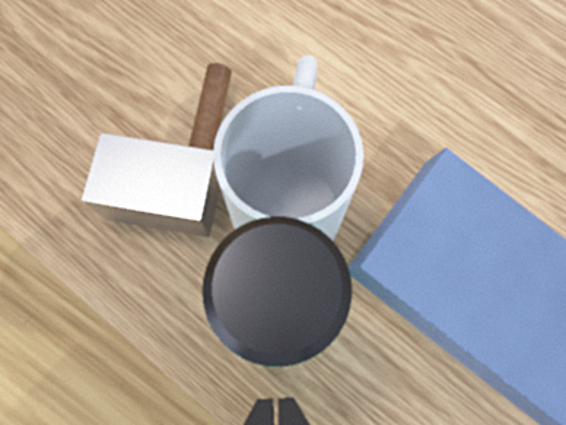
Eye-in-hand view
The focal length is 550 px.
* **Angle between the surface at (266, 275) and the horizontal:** 0°
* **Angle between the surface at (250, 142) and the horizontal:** 90°
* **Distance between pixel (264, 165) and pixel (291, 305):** 16 cm
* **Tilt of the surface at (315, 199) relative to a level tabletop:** 0°
